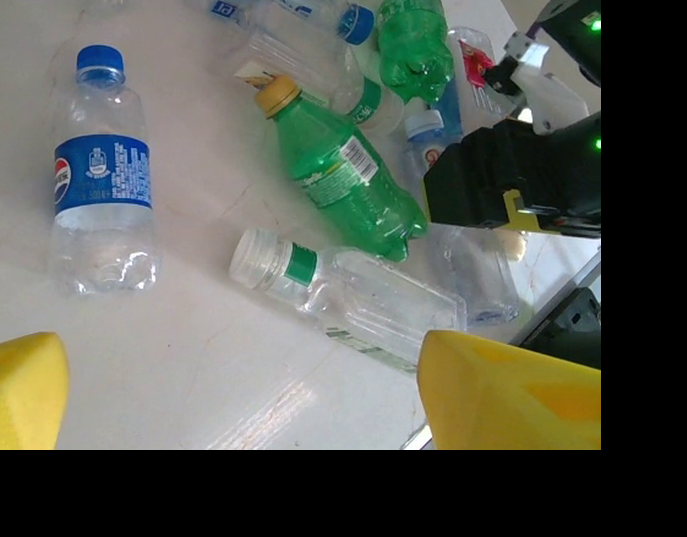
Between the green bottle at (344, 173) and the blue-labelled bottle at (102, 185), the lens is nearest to the blue-labelled bottle.
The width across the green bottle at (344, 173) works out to 0.060 metres.
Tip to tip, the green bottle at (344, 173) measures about 0.160 metres.
